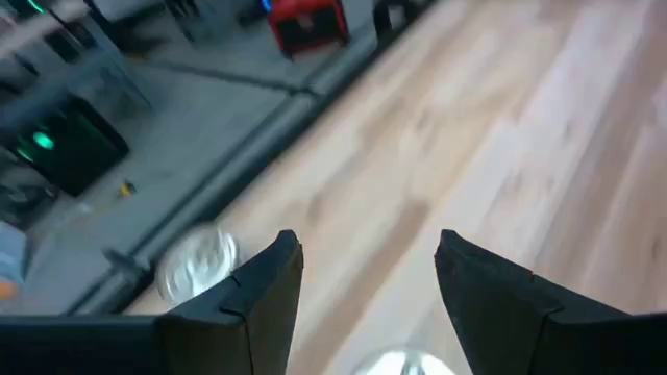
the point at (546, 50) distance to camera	463 millimeters
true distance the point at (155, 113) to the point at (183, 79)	467 millimeters
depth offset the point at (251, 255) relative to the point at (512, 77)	-73 millimeters
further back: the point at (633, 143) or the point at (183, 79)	the point at (183, 79)
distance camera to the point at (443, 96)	460 millimeters
